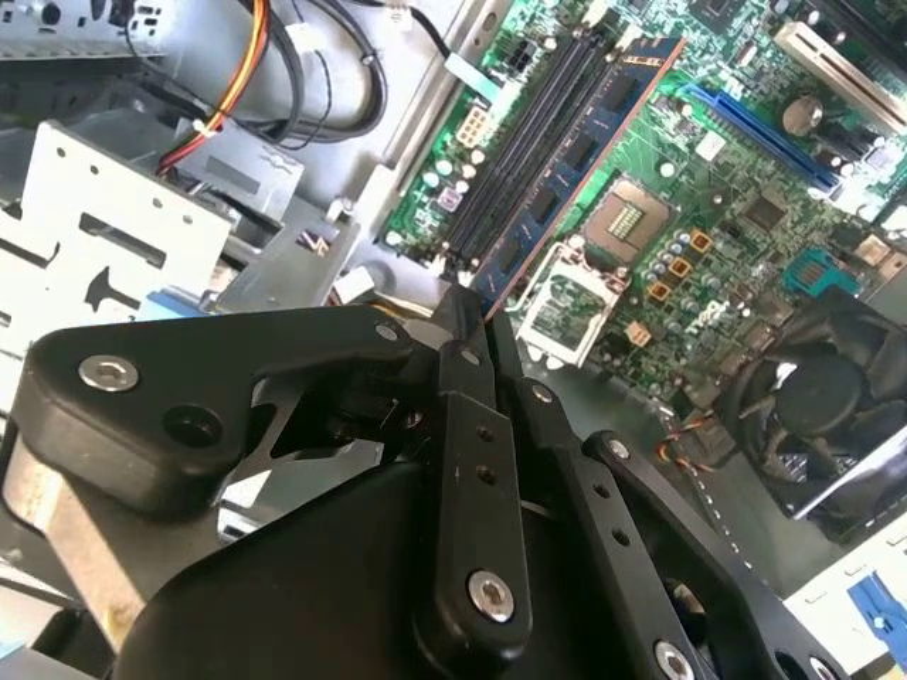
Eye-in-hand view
**Question:** From the camera, how far is the processor chip @ (625, 223)?
**Answer:** Close to 13.0 inches.

**Question:** Can I get the width of the processor chip @ (625, 223)?
**Answer:** I'd estimate 1.5 inches.

